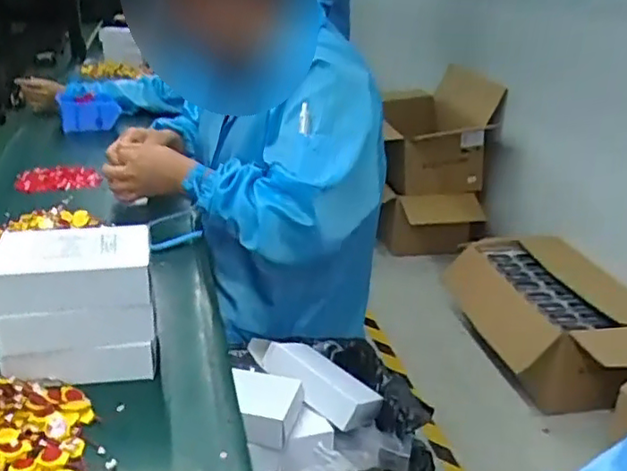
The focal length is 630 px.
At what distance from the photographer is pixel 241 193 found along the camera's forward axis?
2.926ft

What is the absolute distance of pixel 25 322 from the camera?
552 mm

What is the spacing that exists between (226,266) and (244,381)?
0.969 ft

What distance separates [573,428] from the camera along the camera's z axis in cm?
163.5

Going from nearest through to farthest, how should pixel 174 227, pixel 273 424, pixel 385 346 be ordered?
pixel 273 424, pixel 174 227, pixel 385 346

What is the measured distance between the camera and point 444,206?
7.871 ft

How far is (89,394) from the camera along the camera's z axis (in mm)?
575

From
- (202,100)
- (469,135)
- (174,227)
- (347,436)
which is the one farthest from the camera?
(469,135)

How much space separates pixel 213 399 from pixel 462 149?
1.98 metres

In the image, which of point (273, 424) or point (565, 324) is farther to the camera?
point (565, 324)

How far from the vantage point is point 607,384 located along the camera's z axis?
1698 mm

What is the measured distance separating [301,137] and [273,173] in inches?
2.58

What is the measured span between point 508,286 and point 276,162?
1.30 metres

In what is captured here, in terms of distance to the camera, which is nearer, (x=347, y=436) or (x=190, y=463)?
(x=190, y=463)

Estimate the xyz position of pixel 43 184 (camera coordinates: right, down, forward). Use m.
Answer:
(-0.492, -0.094, 1.134)

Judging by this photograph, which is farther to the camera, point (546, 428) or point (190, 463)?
point (546, 428)

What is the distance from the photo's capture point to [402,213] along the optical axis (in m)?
2.40

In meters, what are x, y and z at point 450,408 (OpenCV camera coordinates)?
(0.372, 0.470, 1.722)

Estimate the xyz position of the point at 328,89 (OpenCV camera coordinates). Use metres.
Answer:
(0.022, -0.215, 0.926)

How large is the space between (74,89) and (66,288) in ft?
4.20

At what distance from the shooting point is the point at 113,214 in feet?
3.44

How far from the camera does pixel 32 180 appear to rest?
1.13m

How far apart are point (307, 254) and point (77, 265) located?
456mm
